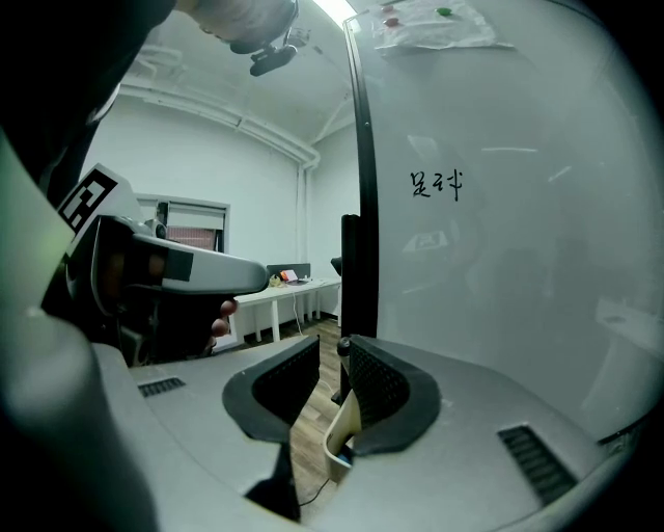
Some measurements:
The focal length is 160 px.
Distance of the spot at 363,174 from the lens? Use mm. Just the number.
158

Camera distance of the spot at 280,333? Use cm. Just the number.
216.7

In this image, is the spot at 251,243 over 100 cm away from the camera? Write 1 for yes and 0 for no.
1

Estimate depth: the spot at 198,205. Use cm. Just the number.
147.7

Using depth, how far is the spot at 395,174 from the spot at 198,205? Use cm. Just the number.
222.0

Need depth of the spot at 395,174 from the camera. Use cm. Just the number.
13.9

